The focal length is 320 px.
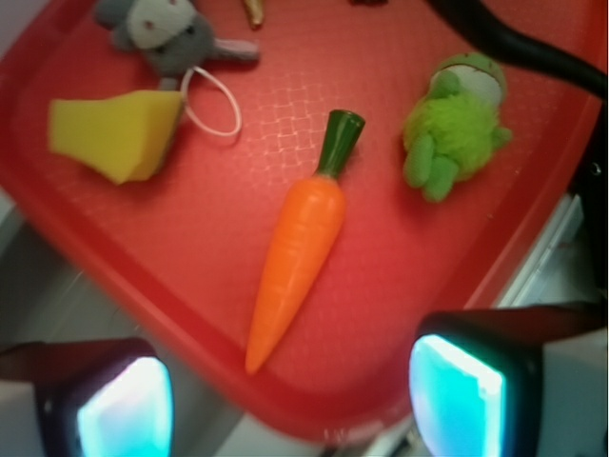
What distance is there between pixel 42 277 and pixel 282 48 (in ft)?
0.642

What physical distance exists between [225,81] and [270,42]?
3.5 cm

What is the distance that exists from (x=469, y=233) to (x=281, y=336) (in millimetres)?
119

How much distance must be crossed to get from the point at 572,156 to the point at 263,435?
0.766ft

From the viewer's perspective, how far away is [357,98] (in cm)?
17.7

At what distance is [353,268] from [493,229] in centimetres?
8.1

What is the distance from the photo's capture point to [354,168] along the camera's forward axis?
0.575 ft

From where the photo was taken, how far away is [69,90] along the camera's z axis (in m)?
0.180

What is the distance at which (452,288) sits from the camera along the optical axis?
169 millimetres

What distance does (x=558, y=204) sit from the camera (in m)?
0.161

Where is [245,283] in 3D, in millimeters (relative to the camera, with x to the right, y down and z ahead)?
(-25, 28, 175)

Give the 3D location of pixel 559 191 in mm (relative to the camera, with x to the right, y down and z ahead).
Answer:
(147, -22, 159)

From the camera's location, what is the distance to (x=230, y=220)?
175 millimetres

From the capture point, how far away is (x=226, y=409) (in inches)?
6.85

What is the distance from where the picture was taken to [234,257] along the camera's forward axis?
0.176 meters

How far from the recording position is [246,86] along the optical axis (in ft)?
0.580

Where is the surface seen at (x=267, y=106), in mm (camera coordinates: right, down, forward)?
(-12, -72, 177)

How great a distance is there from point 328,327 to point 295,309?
0.026 metres
